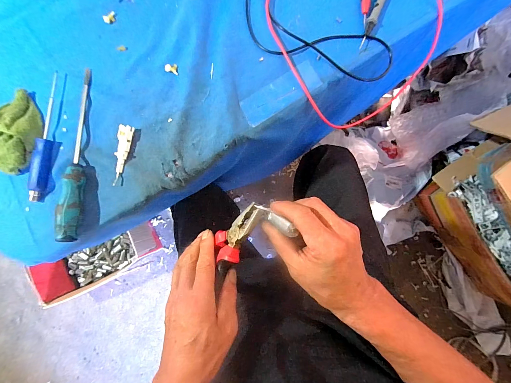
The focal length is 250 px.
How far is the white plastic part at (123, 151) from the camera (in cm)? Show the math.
Edges: (127, 124), (114, 186)
True size ≈ 9.0 cm
Size in pixels = √((127 - 114)² + (186 - 124)²) = 63 px
Depth = focal length × true size / size in pixels = 250 × 9.0 / 63 = 35.7 cm
